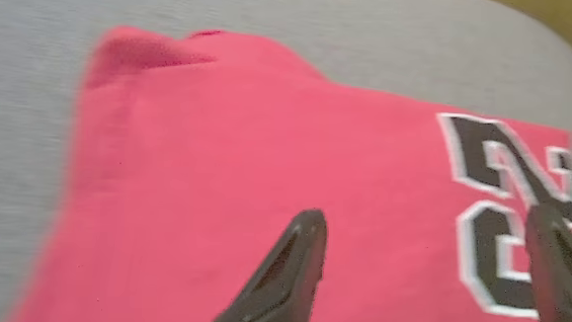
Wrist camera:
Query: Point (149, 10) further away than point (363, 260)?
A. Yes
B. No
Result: A. Yes
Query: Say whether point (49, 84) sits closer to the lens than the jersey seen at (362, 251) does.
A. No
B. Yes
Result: A. No
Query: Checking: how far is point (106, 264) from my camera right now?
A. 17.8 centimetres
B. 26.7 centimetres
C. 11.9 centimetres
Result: A. 17.8 centimetres
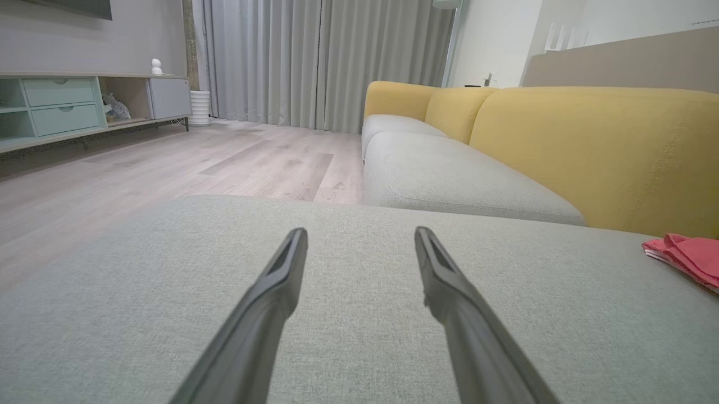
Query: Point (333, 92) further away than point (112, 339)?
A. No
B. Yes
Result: B. Yes
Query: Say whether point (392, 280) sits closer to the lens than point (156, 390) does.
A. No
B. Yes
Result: A. No
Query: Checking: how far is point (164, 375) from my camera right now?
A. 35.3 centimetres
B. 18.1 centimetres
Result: B. 18.1 centimetres
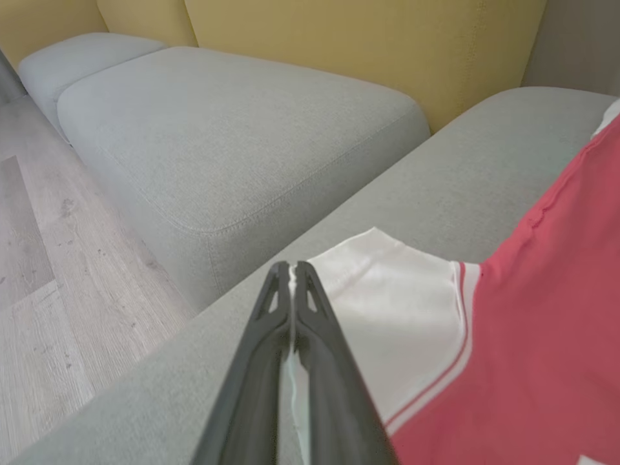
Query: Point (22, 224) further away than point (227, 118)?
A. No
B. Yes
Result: B. Yes
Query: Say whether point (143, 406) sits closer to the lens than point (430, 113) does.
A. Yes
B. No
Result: A. Yes
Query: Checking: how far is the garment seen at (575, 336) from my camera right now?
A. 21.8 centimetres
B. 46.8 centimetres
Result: A. 21.8 centimetres
